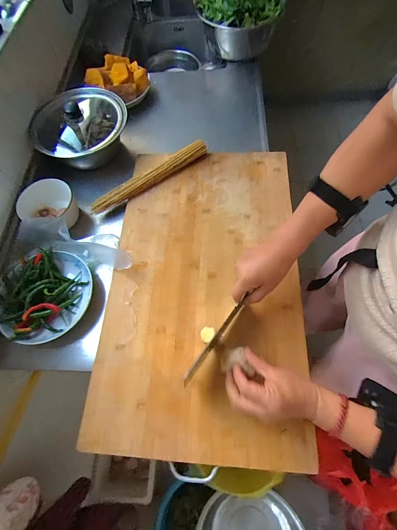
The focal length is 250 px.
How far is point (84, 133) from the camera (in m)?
0.593
